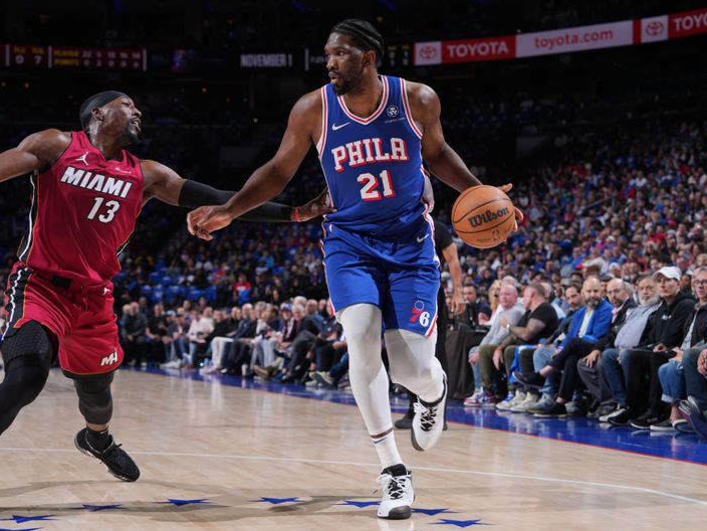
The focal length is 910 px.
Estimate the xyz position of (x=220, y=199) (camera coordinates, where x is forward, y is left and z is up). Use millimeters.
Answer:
(4977, 728, 360)

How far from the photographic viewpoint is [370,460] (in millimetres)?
6300

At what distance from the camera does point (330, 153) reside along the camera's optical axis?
453 centimetres

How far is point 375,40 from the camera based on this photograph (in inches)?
180

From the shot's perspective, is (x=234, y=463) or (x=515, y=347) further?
(x=515, y=347)

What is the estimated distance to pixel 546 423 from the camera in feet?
29.4

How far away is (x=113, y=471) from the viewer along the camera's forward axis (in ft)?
16.8

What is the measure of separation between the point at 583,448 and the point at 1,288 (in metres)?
19.4

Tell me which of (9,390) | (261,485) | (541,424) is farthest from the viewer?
(541,424)

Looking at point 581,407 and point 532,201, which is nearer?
point 581,407

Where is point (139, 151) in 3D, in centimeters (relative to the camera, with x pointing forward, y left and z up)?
(3259, 769, 409)

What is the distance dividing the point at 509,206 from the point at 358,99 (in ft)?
3.20

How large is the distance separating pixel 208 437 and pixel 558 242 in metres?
13.1

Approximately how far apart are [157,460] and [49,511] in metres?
1.91

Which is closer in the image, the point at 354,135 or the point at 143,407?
the point at 354,135

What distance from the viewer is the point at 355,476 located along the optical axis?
557cm

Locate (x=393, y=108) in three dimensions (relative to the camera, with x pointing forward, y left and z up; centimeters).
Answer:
(454, -20, 78)

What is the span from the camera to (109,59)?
3181 centimetres

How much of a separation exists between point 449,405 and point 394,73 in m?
22.7

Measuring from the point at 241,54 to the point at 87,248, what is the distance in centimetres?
2847

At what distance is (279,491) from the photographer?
16.3 feet

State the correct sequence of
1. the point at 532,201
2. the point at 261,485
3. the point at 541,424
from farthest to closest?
the point at 532,201 → the point at 541,424 → the point at 261,485

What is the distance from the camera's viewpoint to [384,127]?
451 cm
